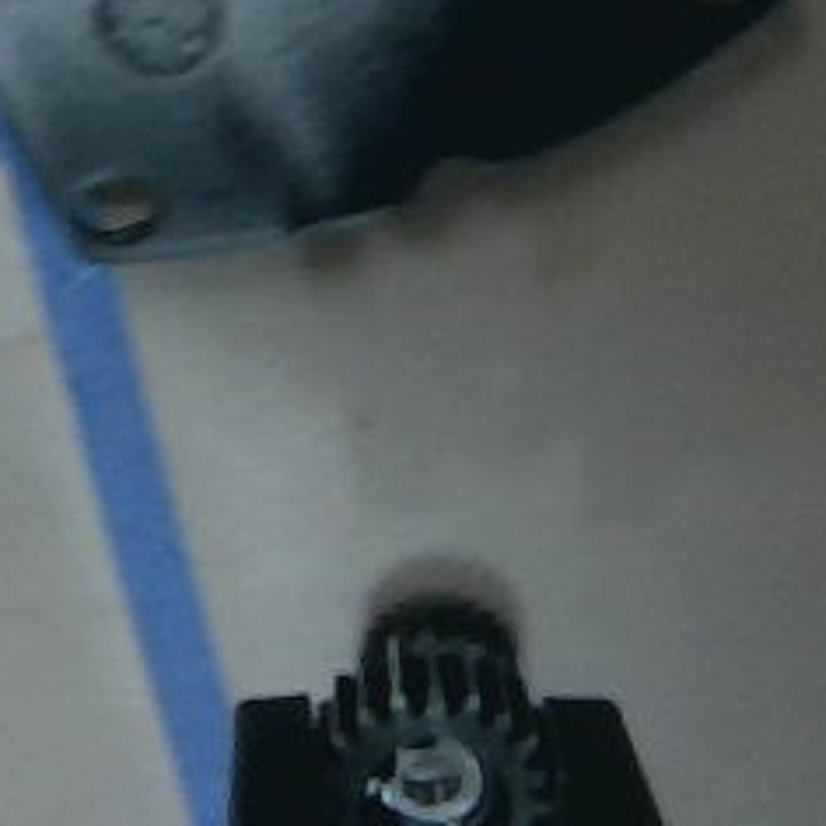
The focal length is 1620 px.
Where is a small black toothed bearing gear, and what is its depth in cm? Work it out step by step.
Location: (435, 733)
Edge pixels: (334, 761), (543, 739)
Apparent span = sqrt((543 - 334)^2 + (761 - 739)^2) = 210 px
Physical span ≈ 1.9 cm
Depth = focal length * physical span / apparent span = 1620 * 1.9 / 210 = 14.7 cm
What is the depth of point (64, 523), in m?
0.21
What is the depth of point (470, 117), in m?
0.18
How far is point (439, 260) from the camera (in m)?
0.20
